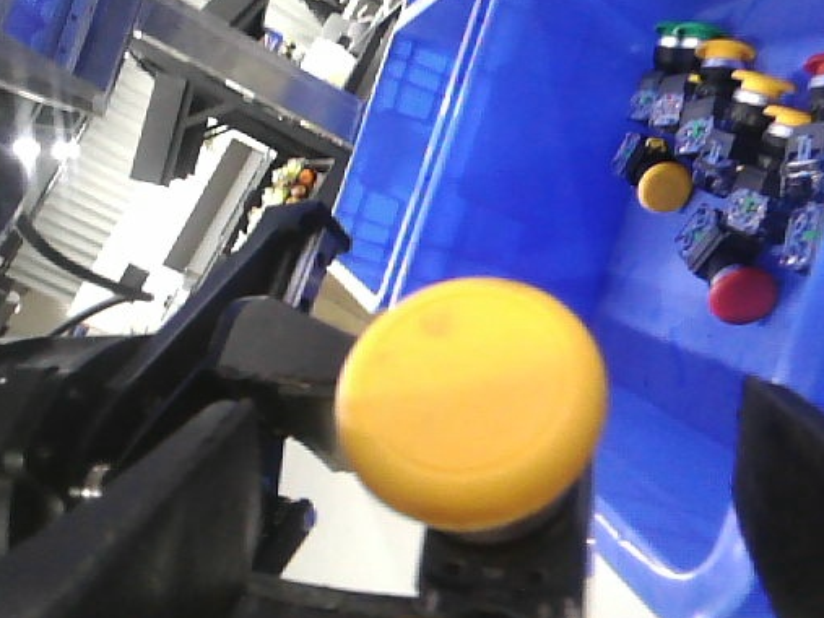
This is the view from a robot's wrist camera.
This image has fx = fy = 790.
Which way across the photo must the red button at x=743, y=291 be dragged so that it reaches the yellow button at x=470, y=409? Answer right or left.

left

Would a finger opening of 80 millimeters be wide enough for the yellow button at x=470, y=409? Reply YES or NO.

YES

With the camera as the reference point, is the red button at x=743, y=291 closer or farther than the yellow button at x=470, y=409?

farther

